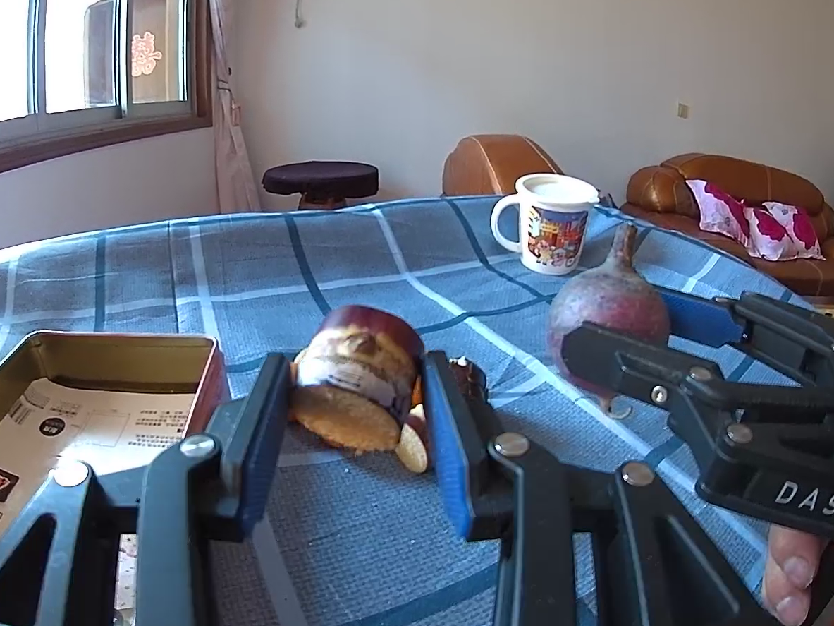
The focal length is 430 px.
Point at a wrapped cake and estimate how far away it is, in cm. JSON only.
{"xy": [357, 386], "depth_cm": 10.3}
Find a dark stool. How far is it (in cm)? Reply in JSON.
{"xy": [320, 181], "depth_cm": 206.1}
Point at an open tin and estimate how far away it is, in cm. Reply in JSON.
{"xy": [44, 449], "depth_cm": 19.2}
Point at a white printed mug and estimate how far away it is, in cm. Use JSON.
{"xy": [553, 224], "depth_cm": 43.5}
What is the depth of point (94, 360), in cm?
25.3
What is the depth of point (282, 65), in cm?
241.3
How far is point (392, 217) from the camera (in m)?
0.497
